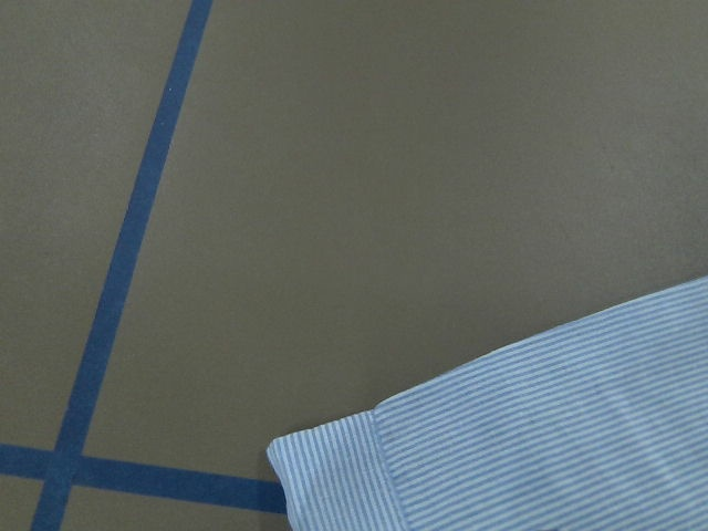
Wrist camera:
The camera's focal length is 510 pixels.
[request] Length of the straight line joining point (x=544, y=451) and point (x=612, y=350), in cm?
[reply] Around 5.1 cm
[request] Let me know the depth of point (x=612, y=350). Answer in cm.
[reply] Around 20.7 cm
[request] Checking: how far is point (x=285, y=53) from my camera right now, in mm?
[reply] Around 252 mm
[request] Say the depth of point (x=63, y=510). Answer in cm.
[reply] Around 18.0 cm
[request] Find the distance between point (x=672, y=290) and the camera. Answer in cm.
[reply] Around 21.6 cm
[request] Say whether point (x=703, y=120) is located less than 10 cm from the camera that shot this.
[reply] No
